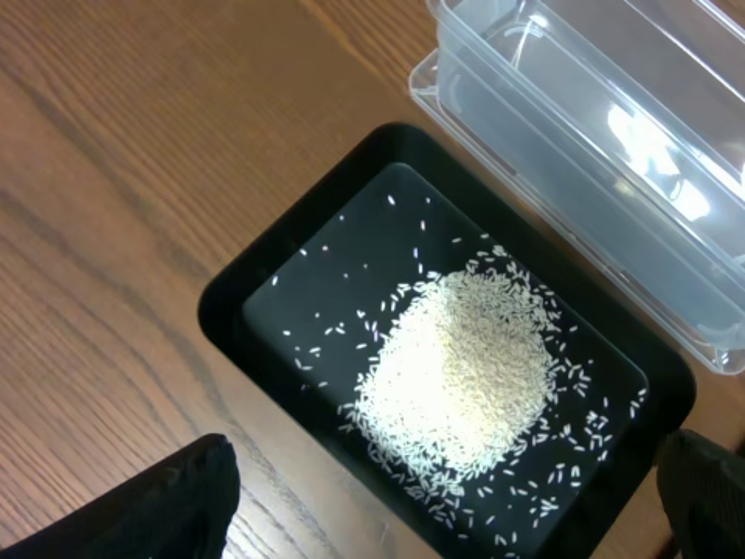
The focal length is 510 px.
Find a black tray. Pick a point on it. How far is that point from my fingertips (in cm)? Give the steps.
Where the fingertips would meet: at (439, 459), depth ≈ 9.5 cm
Black tray: at (336, 281), depth ≈ 34.2 cm
Forward = object depth − fingertip depth = 34.2 − 9.5 = 24.7 cm
Right of the fingertips ≈ -7.3 cm
Down from the fingertips ≈ -3.3 cm
Distance = √(forward² + right² + down²) = √(24.7² + (-7.3)² + (-3.3)²) = 26.0 cm
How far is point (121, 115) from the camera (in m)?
0.353
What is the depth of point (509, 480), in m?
0.327
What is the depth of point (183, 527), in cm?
8.2
